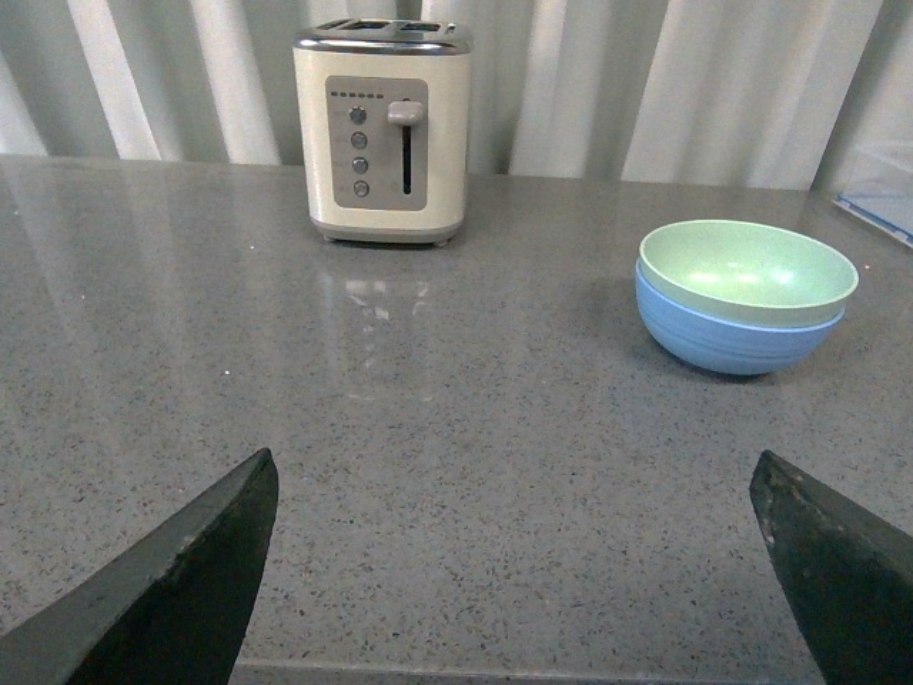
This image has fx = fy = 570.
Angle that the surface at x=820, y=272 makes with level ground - 70°
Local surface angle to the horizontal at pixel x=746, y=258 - 68°
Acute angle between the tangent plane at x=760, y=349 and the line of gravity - 17°
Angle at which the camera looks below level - 32°
